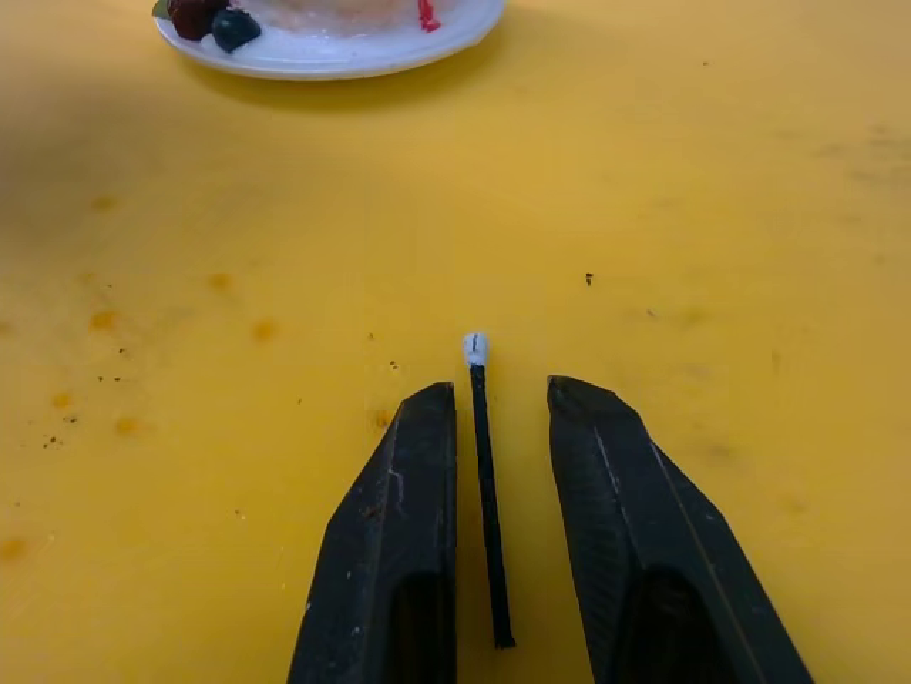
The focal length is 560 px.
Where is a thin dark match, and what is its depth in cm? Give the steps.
Location: (486, 498)
Edge pixels: (474, 332), (502, 647)
Size in the image = sqrt((502 - 474)^2 + (647 - 332)^2) = 316 px
Actual size: about 5.8 cm
Distance = focal length * actual size / size in the image = 560 * 5.8 / 316 = 10.3 cm
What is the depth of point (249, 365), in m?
0.11
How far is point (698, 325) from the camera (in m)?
0.12
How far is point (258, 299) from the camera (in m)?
0.12
